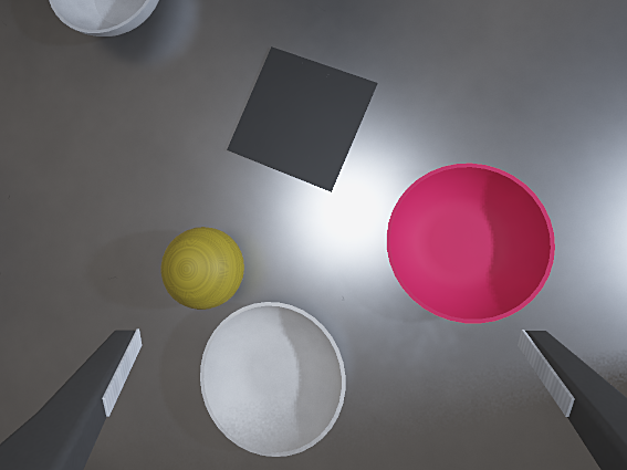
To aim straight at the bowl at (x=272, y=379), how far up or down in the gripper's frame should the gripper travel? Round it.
8 in down
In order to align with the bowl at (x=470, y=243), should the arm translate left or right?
right
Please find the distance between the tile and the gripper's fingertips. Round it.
11 in
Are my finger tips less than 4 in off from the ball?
no
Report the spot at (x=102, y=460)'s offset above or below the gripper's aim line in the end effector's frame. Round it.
11 in down
